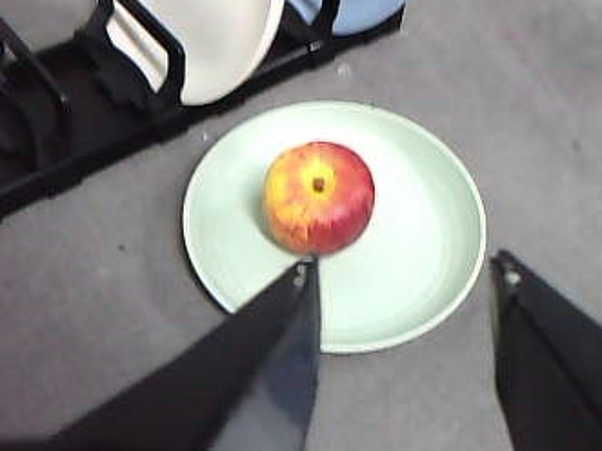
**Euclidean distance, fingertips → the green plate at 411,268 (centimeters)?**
roughly 43.4 centimeters

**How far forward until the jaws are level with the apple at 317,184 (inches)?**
roughly 14.2 inches

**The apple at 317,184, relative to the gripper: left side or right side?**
left

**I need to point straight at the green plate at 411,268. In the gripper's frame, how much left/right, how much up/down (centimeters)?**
0.3 centimeters right, then 21.9 centimeters down

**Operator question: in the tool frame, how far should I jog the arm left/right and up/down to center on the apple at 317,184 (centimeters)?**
5.6 centimeters left, then 15.0 centimeters down

